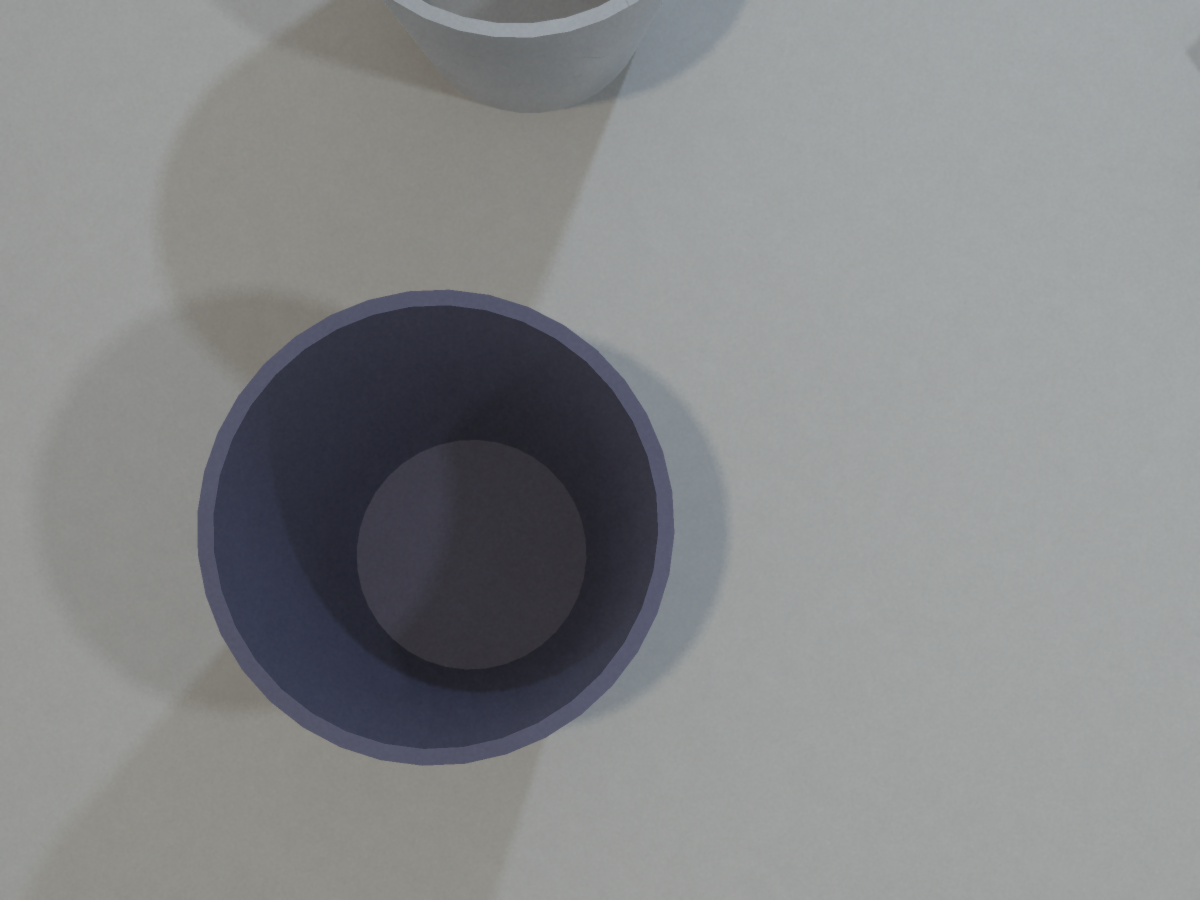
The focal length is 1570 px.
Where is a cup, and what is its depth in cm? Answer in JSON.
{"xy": [435, 527], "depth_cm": 38.1}
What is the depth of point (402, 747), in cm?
28.5
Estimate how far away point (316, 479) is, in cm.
34.1
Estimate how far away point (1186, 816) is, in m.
0.378
